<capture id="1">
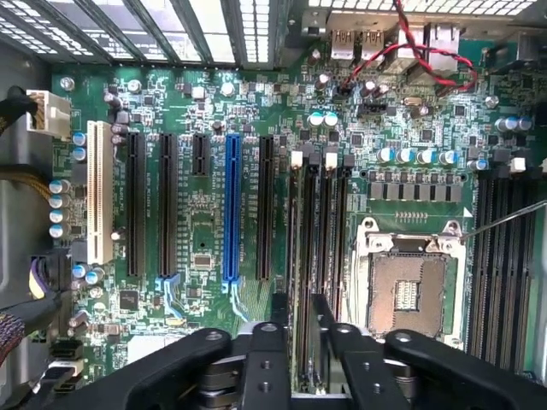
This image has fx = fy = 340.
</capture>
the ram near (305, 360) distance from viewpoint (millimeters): 221
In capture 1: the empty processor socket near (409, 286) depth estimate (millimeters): 221
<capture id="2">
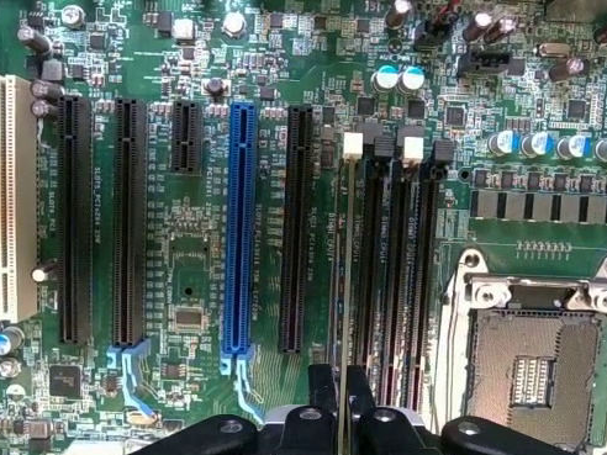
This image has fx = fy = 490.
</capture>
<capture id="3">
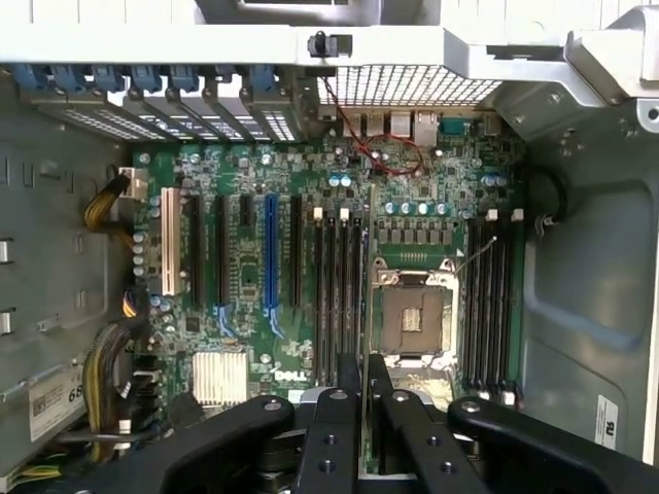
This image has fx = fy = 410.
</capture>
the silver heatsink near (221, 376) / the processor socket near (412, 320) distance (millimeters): 165
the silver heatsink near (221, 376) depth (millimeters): 337
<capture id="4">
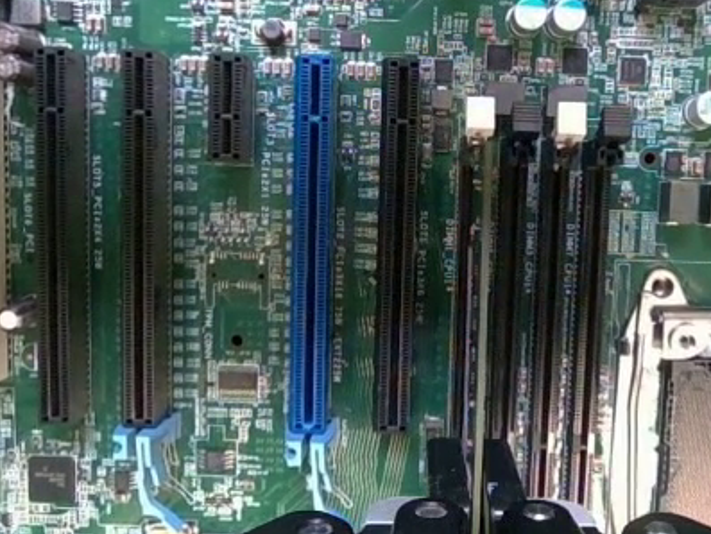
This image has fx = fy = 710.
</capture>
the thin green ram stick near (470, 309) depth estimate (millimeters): 176
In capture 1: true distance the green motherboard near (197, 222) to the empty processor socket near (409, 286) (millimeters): 145
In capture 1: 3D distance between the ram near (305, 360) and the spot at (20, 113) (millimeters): 212
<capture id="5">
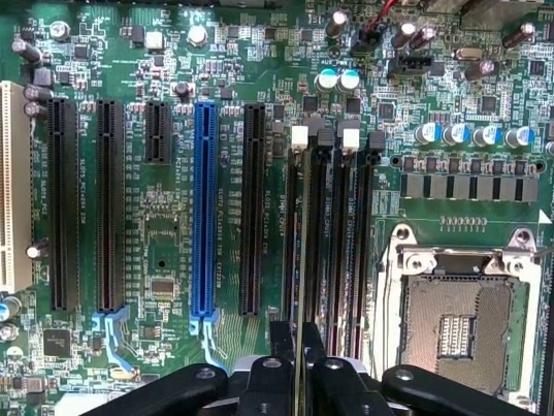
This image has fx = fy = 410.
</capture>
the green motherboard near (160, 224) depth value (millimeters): 178
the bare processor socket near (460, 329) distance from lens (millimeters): 188
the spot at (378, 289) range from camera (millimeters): 184
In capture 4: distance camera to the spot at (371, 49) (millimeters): 173
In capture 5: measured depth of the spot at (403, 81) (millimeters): 182
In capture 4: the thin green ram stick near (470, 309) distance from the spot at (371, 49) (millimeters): 69
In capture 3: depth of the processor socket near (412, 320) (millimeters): 335
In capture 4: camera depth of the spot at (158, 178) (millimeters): 174
